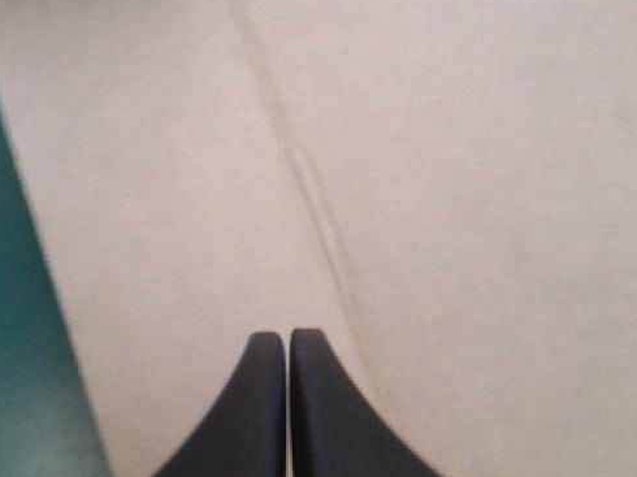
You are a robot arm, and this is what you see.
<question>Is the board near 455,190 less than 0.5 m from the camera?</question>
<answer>yes</answer>
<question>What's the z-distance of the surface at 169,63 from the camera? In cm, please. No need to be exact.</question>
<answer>about 27 cm</answer>
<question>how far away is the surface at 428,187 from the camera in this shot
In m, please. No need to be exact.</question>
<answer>about 0.27 m</answer>
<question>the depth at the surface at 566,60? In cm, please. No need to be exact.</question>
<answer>about 28 cm</answer>
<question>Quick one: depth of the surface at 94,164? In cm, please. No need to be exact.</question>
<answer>about 27 cm</answer>
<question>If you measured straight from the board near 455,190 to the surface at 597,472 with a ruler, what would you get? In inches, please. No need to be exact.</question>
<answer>about 5 in</answer>
